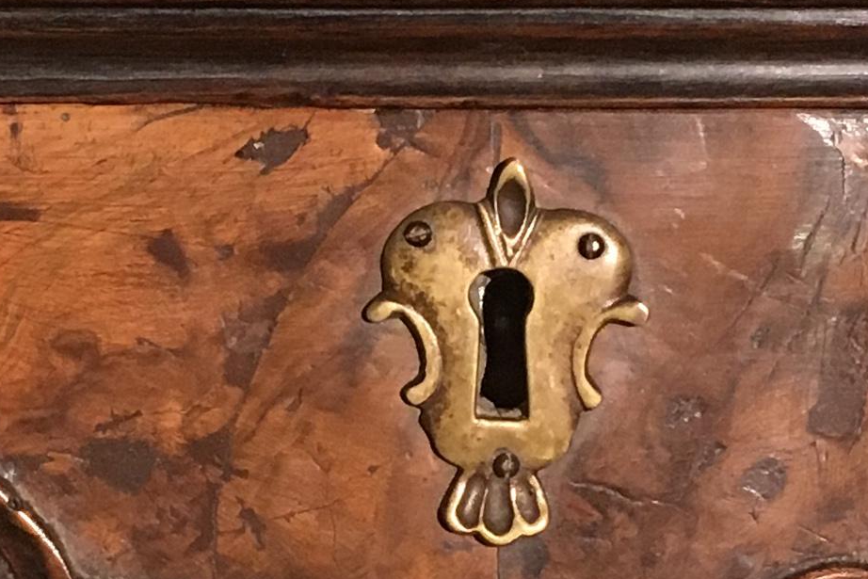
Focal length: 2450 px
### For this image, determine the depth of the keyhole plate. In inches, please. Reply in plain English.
I'd estimate 17.3 inches.

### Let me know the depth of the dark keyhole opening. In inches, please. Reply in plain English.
Close to 17.4 inches.

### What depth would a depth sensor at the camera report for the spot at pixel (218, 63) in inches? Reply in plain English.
The depth is 16.9 inches.

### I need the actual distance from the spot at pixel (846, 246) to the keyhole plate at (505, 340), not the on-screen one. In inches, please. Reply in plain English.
It comes to 2.5 inches.

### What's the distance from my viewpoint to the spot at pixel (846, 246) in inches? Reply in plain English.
The spot at pixel (846, 246) sits about 17.3 inches away.

